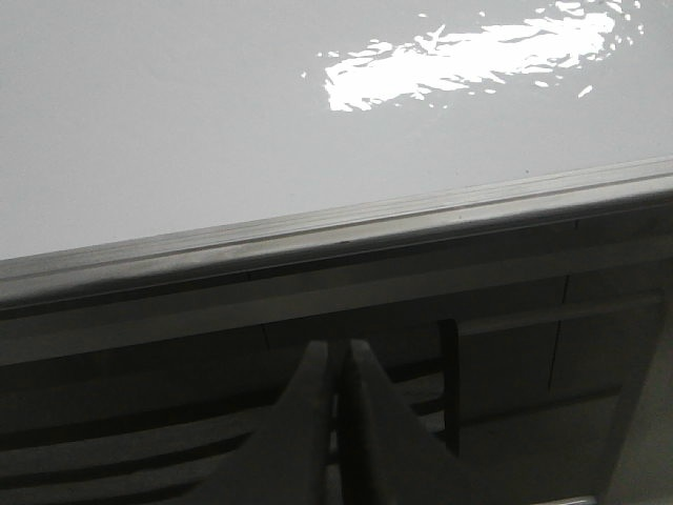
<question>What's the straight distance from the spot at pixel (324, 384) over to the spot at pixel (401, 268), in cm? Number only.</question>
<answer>17</answer>
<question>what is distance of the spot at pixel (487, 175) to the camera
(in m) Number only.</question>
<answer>0.25</answer>
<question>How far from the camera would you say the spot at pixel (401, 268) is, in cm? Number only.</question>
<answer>26</answer>
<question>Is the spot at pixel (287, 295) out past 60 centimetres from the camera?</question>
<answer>No</answer>
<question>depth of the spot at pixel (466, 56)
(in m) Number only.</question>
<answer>0.26</answer>
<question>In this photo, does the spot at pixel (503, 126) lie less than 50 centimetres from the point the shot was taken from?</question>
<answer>Yes</answer>
